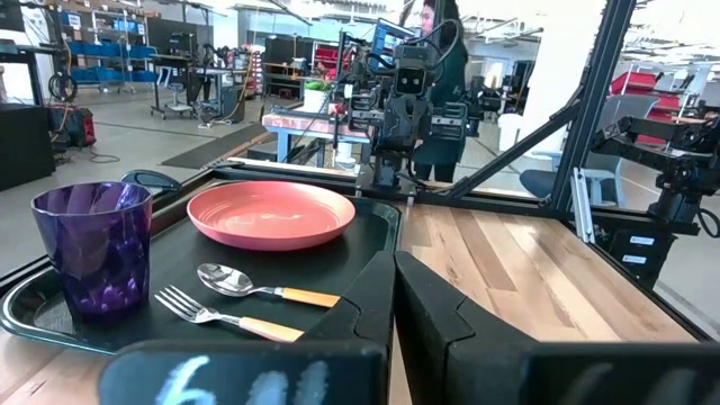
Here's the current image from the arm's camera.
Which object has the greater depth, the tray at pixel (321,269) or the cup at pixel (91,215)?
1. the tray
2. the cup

1.

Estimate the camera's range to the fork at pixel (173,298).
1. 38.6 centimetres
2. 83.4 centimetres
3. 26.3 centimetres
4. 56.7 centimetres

1.

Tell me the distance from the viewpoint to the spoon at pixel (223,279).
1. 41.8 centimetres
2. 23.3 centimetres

1.

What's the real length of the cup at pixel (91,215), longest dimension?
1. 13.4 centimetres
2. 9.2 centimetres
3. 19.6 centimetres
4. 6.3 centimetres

1.

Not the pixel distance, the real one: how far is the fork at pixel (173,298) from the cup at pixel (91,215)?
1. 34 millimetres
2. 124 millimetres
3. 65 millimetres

2.

